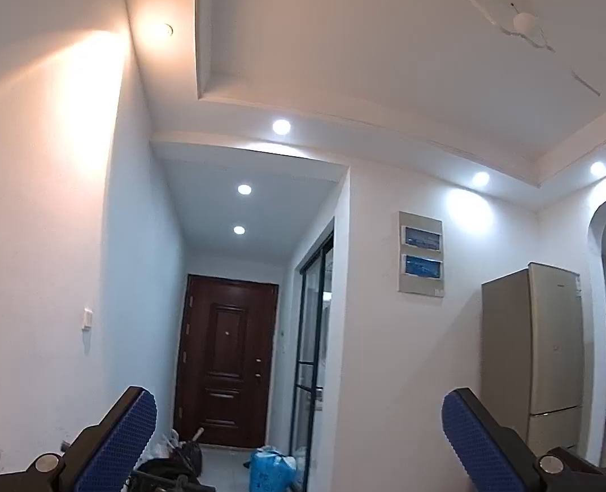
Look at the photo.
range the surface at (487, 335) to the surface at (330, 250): 4.6 ft
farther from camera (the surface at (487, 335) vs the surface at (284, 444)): the surface at (284, 444)
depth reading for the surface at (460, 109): 6.0 ft
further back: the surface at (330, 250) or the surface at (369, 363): the surface at (330, 250)
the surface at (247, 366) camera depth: 13.7 ft
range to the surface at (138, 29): 4.0 ft
